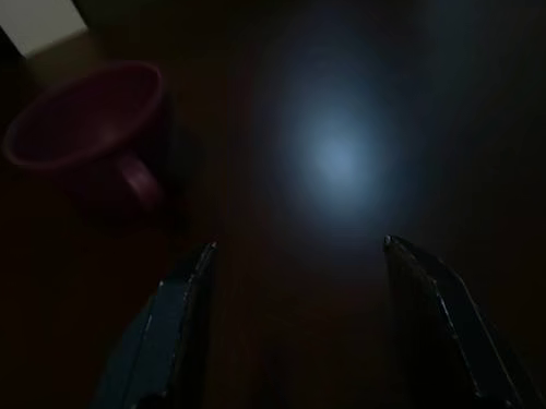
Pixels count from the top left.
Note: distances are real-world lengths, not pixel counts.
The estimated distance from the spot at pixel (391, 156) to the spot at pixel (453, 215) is 0.05 m.
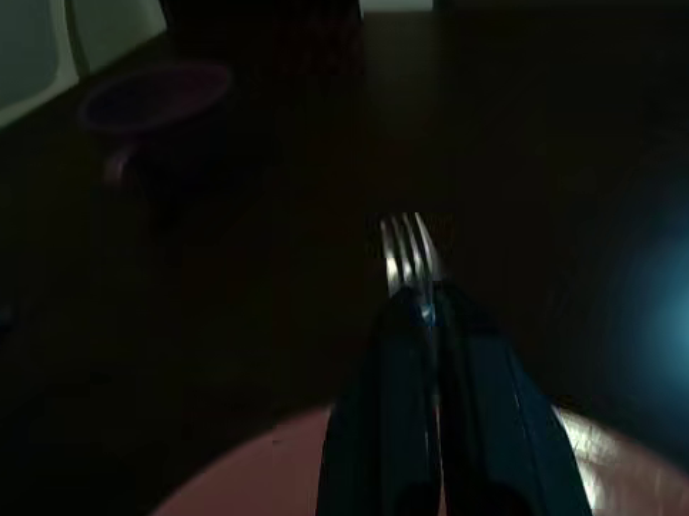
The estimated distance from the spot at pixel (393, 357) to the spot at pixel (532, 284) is 0.19 m.
